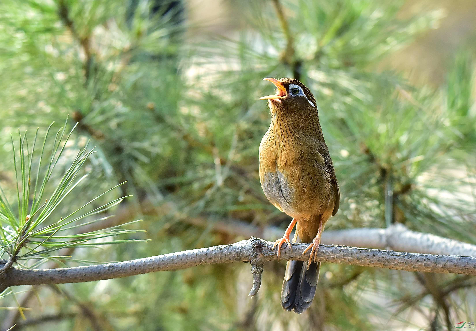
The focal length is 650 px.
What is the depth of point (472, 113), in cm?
82.3
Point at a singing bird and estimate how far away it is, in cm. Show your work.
Pixel: (297, 183)
Edges: (290, 78), (305, 308)
Apparent size = √((305 − 290)² + (308 − 78)²) = 230 px
Real size ≈ 21.5 cm
Distance from the camera = focal length × real size / apparent size = 650 × 21.5 / 230 = 60.8 cm
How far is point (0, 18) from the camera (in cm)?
75.5
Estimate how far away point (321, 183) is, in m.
0.60
